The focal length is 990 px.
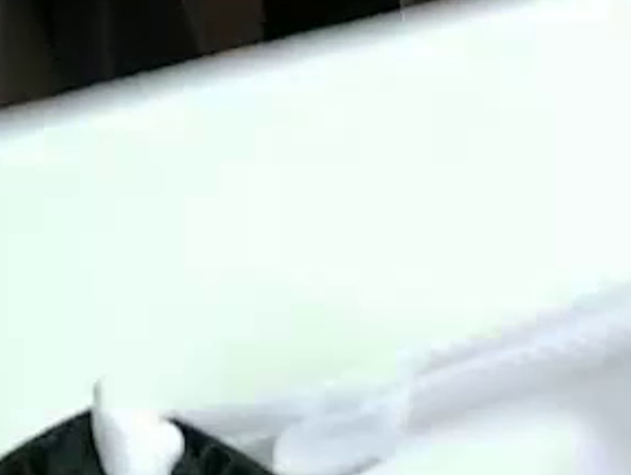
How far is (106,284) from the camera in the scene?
0.477m

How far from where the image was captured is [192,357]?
0.443 m

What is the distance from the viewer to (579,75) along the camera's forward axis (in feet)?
1.657

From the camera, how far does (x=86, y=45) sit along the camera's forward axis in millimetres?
1814

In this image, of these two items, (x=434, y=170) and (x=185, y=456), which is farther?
(x=434, y=170)

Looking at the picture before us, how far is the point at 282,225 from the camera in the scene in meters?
0.481

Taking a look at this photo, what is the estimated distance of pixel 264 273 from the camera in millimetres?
465

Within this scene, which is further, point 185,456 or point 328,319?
point 328,319

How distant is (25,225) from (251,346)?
0.152m

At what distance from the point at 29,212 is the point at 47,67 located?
1334mm

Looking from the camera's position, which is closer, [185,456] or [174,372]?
[185,456]

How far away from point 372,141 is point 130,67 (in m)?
1.323

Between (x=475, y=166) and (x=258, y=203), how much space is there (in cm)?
10.4

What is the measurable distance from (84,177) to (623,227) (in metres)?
0.265

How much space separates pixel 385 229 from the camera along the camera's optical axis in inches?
18.43

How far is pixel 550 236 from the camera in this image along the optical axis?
45.0 centimetres

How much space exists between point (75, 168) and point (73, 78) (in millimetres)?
1297

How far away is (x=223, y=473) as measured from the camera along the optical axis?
117mm

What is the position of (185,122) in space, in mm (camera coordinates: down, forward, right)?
(-62, 534, -69)

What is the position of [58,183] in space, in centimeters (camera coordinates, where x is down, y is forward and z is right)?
(-3.0, 52.4, -13.8)

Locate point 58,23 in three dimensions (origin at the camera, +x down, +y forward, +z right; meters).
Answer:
(-0.407, 1.869, -0.487)
